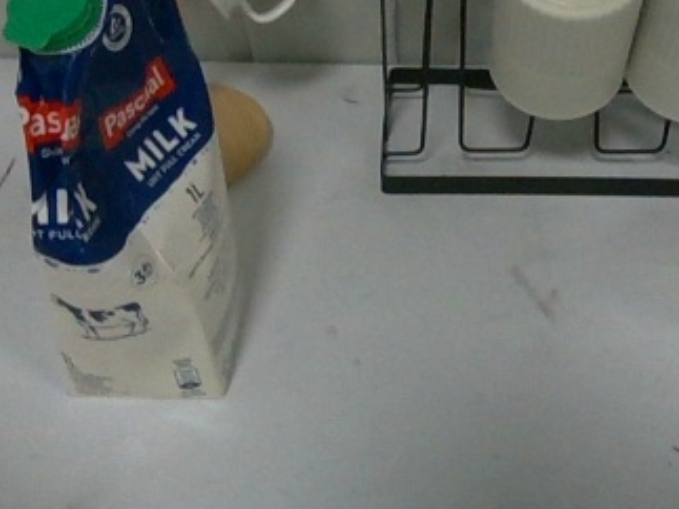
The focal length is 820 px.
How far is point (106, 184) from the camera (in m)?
0.32
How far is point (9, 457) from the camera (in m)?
0.38
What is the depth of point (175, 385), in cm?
38.0
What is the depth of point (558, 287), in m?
0.45
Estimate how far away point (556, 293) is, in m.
0.45
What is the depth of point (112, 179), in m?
0.33
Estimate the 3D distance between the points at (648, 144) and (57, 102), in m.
0.38
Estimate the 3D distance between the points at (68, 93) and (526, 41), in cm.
23.2
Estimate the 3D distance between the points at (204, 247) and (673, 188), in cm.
33.4
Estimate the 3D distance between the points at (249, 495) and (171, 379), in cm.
6.2
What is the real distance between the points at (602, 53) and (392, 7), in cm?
17.0
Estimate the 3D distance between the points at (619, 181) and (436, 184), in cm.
12.7
